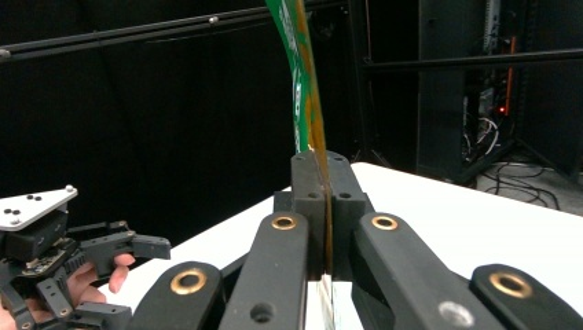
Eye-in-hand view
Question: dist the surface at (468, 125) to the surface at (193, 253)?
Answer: 1.62 m

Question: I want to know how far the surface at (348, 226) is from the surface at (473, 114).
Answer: 1.84 m

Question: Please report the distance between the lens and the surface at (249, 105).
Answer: 1.22 m

